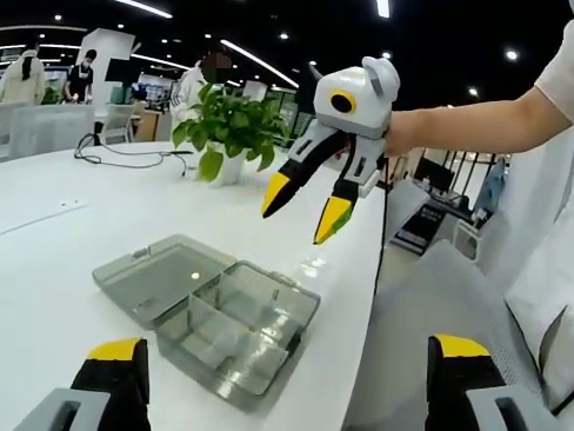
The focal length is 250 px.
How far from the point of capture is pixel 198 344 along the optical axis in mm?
220

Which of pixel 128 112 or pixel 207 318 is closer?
pixel 207 318

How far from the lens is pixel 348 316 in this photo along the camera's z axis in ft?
1.105

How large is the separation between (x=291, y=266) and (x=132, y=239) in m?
0.278

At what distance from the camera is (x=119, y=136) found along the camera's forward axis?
226.3 cm

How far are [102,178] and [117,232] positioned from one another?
319 millimetres

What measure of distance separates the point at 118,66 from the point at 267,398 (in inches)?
158.10

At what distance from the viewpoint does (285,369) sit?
0.225 m

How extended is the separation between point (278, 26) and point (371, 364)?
4740 millimetres

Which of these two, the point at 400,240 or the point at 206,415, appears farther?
the point at 400,240

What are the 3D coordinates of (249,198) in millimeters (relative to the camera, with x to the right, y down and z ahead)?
(-105, -49, 696)

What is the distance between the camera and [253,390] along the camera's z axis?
152mm

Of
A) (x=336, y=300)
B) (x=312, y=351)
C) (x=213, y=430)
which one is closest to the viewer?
(x=213, y=430)

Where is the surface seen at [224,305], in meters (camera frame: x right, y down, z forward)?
(-0.079, 0.112, 0.288)

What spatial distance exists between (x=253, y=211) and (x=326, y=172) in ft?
3.486

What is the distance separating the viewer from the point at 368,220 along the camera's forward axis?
2.753 ft

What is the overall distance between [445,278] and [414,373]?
14.2 cm

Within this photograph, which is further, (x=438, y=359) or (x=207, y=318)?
(x=207, y=318)

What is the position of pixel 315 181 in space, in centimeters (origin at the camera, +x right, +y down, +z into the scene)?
(13.9, -16.3, 118.7)

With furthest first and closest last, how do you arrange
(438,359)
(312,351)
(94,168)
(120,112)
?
(120,112) > (94,168) > (312,351) > (438,359)

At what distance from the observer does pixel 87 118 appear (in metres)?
0.794

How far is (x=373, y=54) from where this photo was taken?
348.4 centimetres

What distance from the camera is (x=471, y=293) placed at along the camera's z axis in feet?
0.744
